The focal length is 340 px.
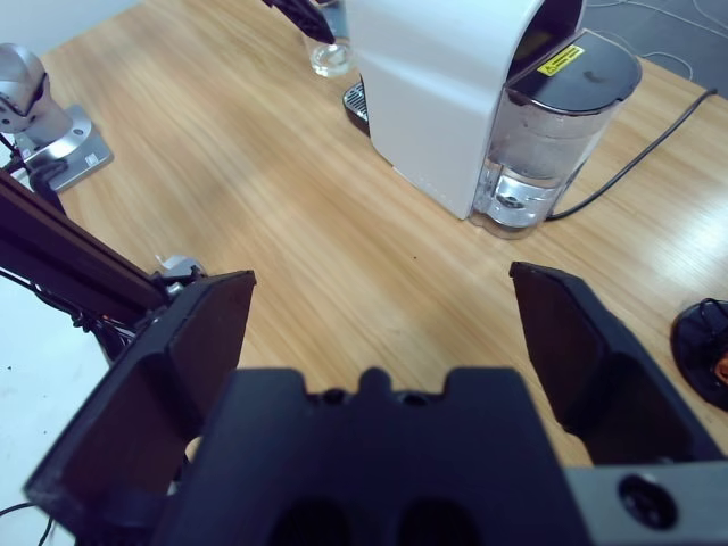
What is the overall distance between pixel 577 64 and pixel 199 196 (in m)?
0.45

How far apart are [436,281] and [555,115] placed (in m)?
0.19

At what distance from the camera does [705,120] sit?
1.427 ft

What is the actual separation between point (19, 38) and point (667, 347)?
1381 mm

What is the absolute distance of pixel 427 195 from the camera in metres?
0.42

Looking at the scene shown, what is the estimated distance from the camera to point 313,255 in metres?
0.40

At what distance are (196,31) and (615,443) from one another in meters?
0.89

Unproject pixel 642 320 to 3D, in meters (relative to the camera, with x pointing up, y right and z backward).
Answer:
(-0.030, 0.267, -0.333)

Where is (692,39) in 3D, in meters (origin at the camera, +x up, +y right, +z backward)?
(1.268, 1.611, -1.604)

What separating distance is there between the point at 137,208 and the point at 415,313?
0.41m

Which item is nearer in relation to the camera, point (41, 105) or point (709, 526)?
point (709, 526)

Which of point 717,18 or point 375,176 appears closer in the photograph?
point 375,176

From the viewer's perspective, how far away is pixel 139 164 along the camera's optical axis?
50.0 cm

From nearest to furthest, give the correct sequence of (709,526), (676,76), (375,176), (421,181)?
1. (709,526)
2. (421,181)
3. (375,176)
4. (676,76)

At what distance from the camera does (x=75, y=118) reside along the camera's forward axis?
0.53m

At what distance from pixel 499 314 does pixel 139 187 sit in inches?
20.16

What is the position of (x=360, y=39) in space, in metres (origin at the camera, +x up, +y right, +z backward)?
(0.257, -0.014, -0.344)

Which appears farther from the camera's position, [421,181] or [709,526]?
[421,181]

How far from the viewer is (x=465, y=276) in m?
0.37

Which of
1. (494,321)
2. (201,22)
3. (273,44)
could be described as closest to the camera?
(494,321)

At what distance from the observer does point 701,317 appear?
0.32 m

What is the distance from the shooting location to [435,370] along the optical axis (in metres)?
0.33

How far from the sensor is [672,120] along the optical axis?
17.35 inches
